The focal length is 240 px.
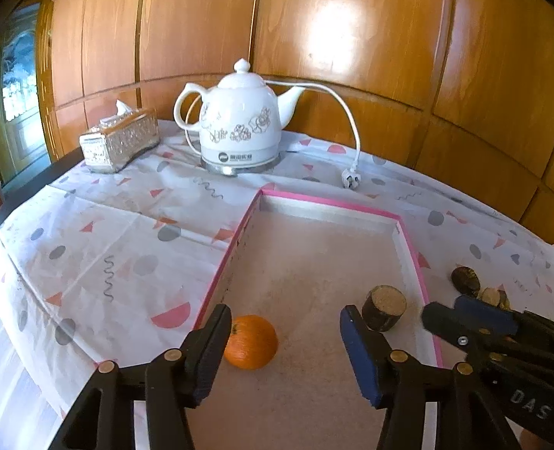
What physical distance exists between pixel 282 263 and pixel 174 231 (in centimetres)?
13.6

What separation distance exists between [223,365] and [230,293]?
0.068 m

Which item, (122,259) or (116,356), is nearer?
(116,356)

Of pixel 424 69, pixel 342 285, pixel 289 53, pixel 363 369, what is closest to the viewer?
pixel 363 369

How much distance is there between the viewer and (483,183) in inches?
15.39

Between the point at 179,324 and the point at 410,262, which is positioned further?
the point at 410,262

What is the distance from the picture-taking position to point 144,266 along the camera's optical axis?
0.222 m

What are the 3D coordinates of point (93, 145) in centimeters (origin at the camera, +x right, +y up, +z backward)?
(-37.8, 17.5, -36.2)

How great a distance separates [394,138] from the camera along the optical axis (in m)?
0.434

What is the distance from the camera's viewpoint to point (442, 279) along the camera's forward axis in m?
0.241

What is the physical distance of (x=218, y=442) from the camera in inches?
4.02

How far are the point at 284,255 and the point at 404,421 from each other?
20.9 cm

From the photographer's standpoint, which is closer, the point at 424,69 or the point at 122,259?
the point at 122,259

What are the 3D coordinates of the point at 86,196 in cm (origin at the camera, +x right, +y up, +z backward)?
(-34.8, 6.1, -32.8)

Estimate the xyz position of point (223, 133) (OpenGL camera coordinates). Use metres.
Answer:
(-0.084, 0.145, -0.350)

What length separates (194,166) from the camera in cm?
40.6

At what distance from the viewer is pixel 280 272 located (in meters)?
0.227

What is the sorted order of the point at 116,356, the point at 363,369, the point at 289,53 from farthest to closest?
the point at 289,53 → the point at 116,356 → the point at 363,369

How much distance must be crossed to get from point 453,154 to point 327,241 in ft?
1.295

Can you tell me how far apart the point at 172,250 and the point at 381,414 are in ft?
0.836

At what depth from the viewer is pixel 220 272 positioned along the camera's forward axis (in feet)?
0.631

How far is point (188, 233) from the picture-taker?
0.873ft

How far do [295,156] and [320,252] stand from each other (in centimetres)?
27.3
